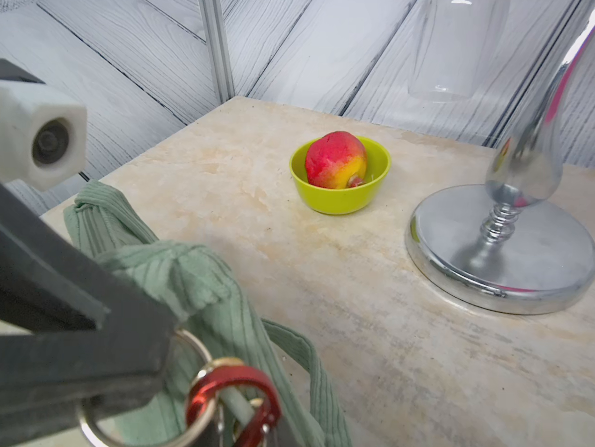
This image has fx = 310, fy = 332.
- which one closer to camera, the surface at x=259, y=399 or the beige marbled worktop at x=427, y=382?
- The surface at x=259, y=399.
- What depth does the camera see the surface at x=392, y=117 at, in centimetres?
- 53 centimetres.
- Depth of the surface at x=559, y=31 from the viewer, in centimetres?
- 40 centimetres.
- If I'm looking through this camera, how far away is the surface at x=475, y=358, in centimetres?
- 26 centimetres.
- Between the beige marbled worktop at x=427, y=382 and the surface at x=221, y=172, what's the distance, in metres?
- 0.34 metres.
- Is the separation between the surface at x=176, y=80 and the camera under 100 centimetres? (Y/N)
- Y.
